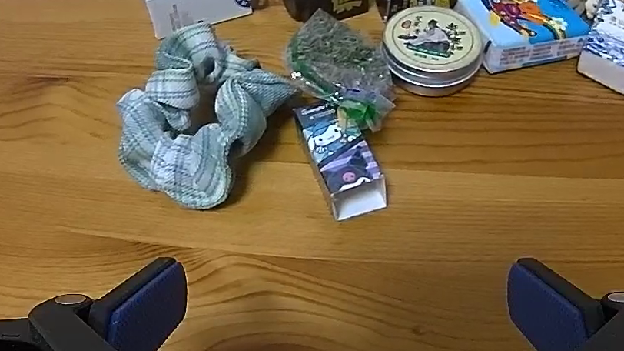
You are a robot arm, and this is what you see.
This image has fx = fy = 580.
**Question:** how big is the small purple cartoon carton located at column 351, row 178 lengthwise
(Unit: centimeters) Answer in a sentence.
**Answer:** I make the small purple cartoon carton located at column 351, row 178 about 5.1 centimeters.

**Question:** Looking at the small purple cartoon carton located at column 351, row 178, how wide is it in centimeters? Tell me briefly.
**Answer:** Around 2.4 centimeters, I'd say.

**Question:** What's the depth of the green checked scrunchie located at column 167, row 157 in this frame in centimeters? Tell me briefly.
**Answer:** About 24.0 centimeters.

